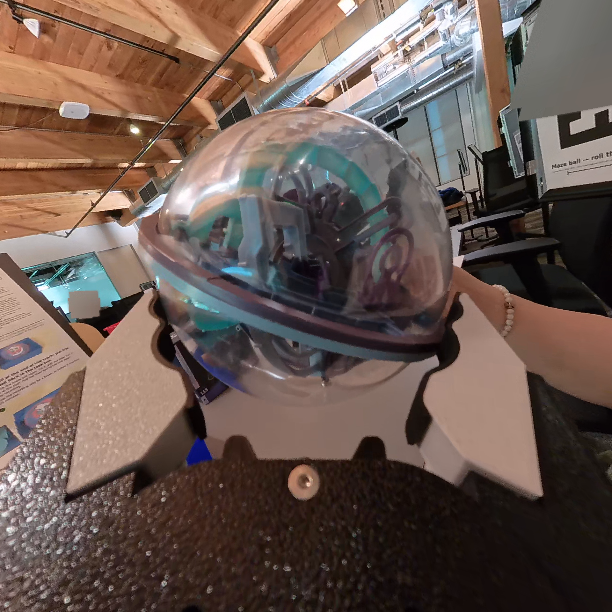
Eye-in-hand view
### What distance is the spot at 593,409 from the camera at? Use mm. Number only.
344

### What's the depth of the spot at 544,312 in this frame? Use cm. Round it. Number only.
26

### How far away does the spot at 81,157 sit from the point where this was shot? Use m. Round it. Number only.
3.76

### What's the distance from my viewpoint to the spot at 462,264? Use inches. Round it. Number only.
30

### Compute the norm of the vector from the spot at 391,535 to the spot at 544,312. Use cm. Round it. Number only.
32

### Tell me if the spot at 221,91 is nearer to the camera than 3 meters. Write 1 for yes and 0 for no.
0

